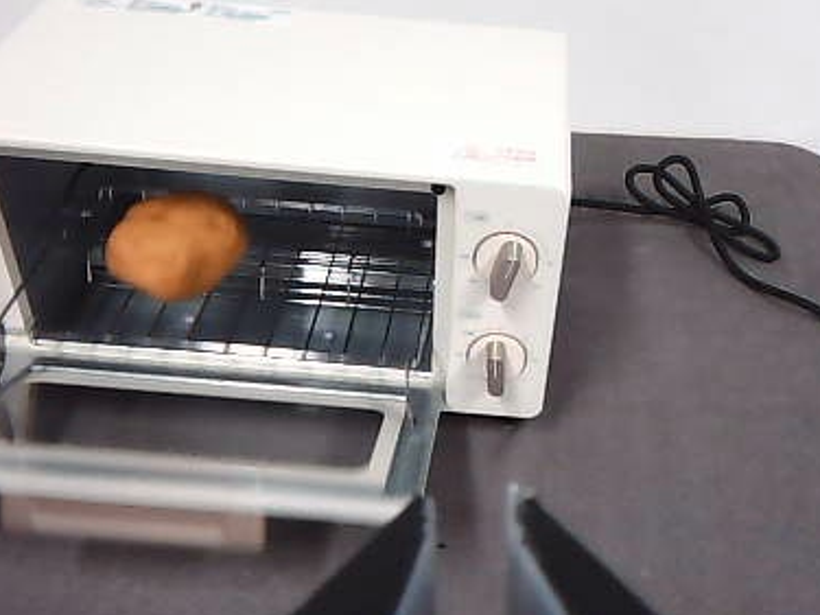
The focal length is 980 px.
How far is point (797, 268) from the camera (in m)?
0.861
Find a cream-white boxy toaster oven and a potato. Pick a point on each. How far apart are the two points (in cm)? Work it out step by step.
Cream-white boxy toaster oven: at (390, 165), depth ~ 53.9 cm
Potato: at (182, 241), depth ~ 58.5 cm
Gap across the image ~ 13.3 cm
Depth gap = 58.5 - 53.9 = 4.6 cm
Distance = sqrt(gap across the image**2 + depth gap**2) = sqrt(13.3**2 + 4.6**2) = 14.1 cm
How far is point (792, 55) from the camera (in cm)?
97.4
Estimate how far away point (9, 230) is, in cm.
58.5
